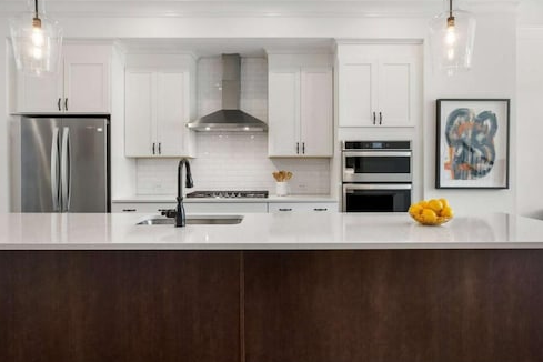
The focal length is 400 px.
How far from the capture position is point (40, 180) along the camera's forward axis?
3.95 metres

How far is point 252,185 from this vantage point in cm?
481

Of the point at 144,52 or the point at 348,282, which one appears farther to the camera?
the point at 144,52

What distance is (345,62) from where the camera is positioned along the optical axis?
13.0ft

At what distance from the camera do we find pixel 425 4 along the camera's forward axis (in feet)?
12.5

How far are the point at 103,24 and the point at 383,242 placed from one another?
3.55 meters

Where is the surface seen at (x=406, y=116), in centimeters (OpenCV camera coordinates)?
(136, -65, 396)

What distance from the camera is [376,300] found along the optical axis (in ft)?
6.72

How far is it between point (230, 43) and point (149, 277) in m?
2.84

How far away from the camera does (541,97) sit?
184 inches

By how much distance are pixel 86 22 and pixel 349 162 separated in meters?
2.94

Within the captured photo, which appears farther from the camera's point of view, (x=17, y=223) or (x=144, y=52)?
(x=144, y=52)

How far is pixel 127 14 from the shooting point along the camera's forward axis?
3.93 meters

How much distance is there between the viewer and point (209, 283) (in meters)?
2.05

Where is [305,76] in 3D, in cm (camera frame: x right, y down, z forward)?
(38, -115, 433)

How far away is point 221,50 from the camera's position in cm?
441

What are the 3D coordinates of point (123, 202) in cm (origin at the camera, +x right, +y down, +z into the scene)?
(-148, 21, 407)

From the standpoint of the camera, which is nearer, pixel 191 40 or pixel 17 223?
pixel 17 223

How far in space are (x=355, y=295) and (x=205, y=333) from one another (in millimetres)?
784

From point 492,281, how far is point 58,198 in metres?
3.73
